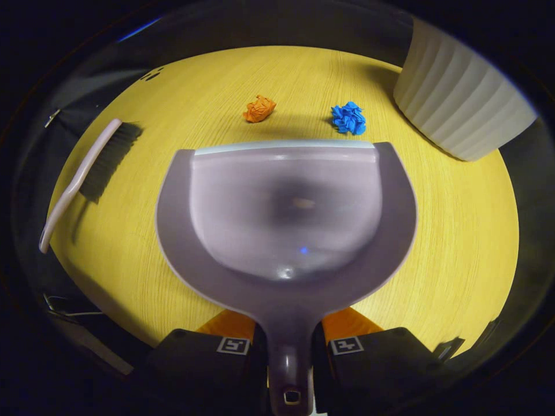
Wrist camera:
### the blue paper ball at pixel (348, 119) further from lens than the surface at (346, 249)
yes

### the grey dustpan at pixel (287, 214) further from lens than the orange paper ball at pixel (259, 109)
no

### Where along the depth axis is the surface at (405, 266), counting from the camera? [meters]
0.14 meters

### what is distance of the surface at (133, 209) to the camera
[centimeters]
18 centimeters

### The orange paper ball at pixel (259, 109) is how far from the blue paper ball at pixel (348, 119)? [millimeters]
99 millimeters

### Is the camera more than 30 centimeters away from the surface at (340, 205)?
no

